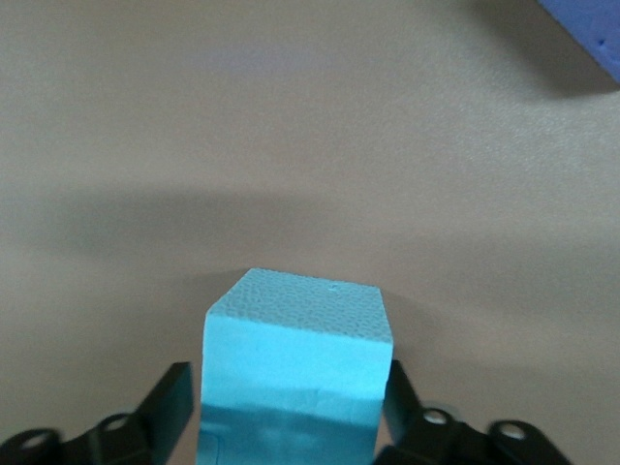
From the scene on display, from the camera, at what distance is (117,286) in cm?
18.0

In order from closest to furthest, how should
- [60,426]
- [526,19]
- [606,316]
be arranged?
1. [526,19]
2. [606,316]
3. [60,426]

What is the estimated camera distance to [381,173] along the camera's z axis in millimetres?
158

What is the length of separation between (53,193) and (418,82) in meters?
0.17

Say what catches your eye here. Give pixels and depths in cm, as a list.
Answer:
- light blue block [296,367]: 11.3 cm

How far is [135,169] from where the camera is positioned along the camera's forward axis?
170 millimetres

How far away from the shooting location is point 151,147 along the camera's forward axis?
168 millimetres

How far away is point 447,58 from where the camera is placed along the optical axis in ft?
0.48

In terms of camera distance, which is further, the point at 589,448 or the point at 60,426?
the point at 60,426

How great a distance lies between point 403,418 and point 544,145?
0.384 feet

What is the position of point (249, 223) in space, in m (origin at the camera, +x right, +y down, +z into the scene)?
(-0.028, -0.005, 0.168)

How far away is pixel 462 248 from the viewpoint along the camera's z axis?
0.525 feet

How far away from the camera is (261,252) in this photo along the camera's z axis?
0.558ft

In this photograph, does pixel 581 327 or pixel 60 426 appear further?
pixel 60 426

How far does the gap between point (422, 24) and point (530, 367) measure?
152 mm

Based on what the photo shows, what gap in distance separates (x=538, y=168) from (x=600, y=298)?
62 mm

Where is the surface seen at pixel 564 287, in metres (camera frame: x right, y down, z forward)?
(0.107, 0.023, 0.158)

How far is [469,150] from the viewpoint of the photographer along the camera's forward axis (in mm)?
152
